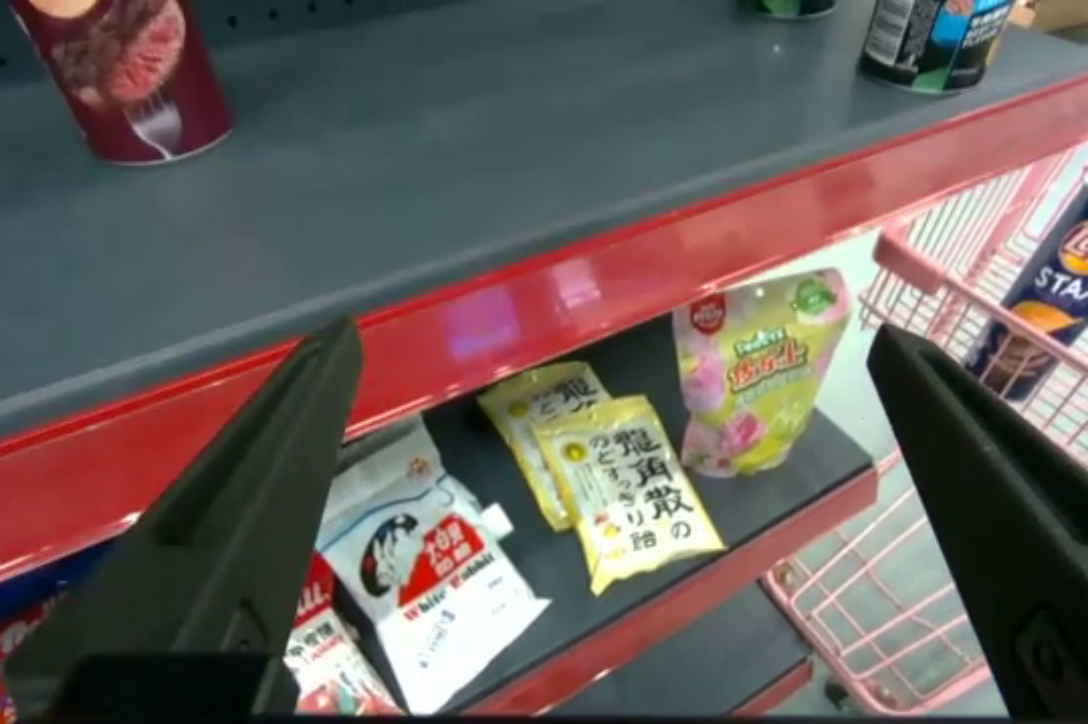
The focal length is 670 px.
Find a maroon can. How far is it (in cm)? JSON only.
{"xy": [120, 47], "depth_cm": 27.1}
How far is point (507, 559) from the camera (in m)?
0.592
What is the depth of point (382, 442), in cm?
63.8
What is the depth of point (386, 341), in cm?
22.8
